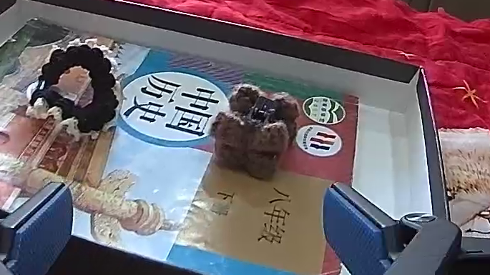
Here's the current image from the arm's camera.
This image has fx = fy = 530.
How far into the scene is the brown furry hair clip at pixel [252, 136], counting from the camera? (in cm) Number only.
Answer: 28.9
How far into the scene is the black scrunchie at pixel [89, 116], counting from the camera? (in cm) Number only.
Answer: 30.4
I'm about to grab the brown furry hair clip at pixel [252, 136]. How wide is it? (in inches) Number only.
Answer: 1.8
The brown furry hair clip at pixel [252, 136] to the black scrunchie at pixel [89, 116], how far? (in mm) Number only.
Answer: 94
